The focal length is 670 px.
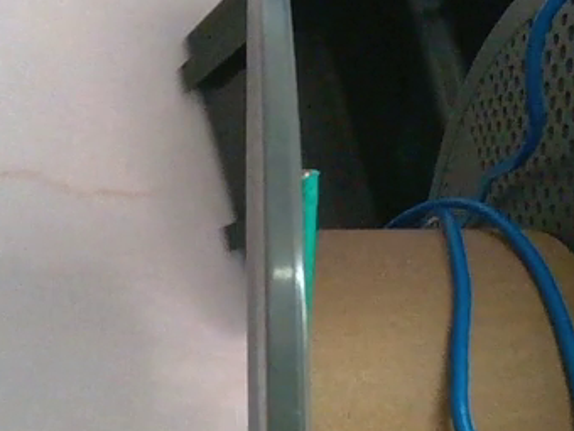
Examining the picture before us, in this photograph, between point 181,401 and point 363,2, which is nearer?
point 181,401

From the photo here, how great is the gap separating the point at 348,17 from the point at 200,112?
0.108 metres

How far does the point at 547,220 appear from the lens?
157 mm

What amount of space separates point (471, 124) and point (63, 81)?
22.1cm

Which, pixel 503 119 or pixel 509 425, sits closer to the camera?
pixel 509 425

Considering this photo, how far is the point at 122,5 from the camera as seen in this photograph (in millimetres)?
362

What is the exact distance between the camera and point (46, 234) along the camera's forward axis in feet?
1.030

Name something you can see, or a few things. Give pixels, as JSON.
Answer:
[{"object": "cardboard core", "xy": [406, 362]}]

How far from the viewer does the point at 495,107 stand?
0.177 meters

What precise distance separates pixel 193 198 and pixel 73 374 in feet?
0.365

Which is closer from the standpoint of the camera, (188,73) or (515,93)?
(515,93)

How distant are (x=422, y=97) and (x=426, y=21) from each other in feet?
0.132

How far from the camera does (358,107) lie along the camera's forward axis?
418mm

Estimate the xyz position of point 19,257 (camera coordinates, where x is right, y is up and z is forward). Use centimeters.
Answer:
(-12.4, -2.0, 30.5)

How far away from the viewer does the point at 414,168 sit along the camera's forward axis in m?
0.391

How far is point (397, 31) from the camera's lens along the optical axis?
38.4 cm

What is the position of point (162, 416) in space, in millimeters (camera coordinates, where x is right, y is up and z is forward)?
(-62, -101, 325)

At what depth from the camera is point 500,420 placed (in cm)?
11.8
